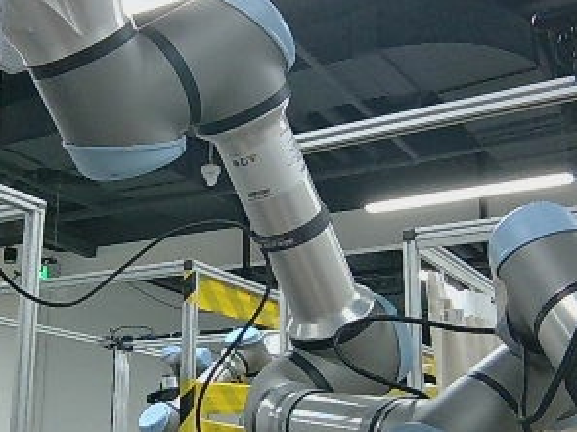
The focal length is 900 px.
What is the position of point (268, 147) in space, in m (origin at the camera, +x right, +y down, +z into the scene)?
(-0.021, -0.073, 0.976)

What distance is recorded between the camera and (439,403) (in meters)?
0.722

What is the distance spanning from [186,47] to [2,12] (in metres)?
0.187

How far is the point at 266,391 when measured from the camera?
99.8 centimetres

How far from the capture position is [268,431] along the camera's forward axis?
3.146 ft

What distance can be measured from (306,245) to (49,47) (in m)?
0.355

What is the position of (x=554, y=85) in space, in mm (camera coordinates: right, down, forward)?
(411, -202, 1452)

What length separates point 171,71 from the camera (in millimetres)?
899

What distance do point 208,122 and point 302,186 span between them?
0.430 ft

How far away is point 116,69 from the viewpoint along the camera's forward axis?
2.809 feet

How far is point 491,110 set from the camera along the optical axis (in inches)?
58.83

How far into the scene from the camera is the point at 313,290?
1.020 meters

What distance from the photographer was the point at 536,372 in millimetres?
715

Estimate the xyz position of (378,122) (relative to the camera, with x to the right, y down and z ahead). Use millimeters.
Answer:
(154, -161, 1586)

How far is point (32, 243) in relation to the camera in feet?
6.317
